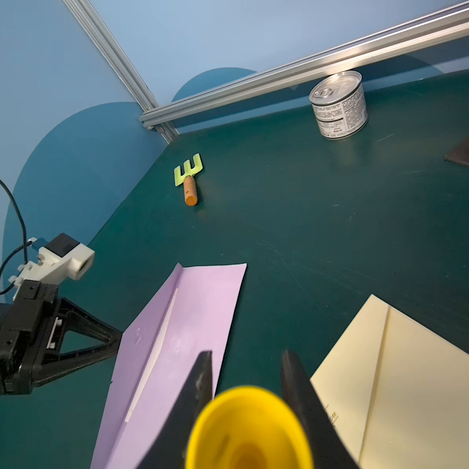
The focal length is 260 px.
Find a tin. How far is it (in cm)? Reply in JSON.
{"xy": [339, 106], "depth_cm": 39.1}
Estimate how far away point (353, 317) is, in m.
0.247
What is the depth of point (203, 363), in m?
0.092
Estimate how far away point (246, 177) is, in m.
0.484
